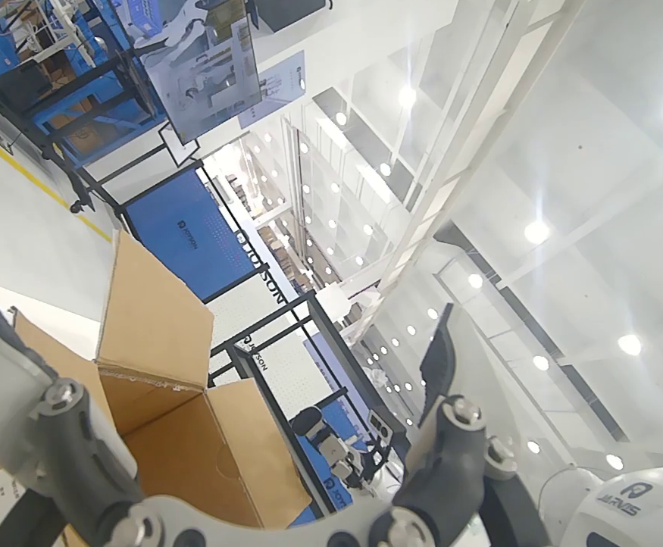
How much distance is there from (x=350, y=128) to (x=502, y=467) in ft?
20.42

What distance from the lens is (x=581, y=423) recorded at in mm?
5821

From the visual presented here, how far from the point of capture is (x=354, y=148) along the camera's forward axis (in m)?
5.97

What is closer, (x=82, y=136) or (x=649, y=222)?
(x=82, y=136)

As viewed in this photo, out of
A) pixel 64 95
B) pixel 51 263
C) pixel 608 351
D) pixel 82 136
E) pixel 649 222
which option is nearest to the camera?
pixel 51 263

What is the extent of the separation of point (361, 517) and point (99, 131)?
3523 millimetres

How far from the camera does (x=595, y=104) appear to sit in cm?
425.2

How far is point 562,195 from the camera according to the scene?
4897mm

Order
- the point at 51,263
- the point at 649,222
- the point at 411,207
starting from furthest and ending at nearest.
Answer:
the point at 411,207
the point at 649,222
the point at 51,263

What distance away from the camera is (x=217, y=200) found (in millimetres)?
3776

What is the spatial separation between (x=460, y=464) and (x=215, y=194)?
13.402ft

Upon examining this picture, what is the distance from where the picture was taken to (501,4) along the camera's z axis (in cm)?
428.1

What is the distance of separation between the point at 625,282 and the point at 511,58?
9.546 ft

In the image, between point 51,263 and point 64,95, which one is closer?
point 51,263

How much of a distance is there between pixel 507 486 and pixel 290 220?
6726mm

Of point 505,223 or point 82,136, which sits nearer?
point 82,136

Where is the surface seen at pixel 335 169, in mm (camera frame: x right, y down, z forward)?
(54, -1789, 6425)

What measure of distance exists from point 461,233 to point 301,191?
280.6cm

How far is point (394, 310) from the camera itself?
24.021ft

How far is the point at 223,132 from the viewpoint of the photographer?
3.58 m

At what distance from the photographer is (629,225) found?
4.44 metres

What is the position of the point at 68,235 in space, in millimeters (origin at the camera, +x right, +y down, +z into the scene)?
(-1817, -278, 2250)

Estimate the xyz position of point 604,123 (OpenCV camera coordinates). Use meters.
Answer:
(2.878, -1.582, 4.250)
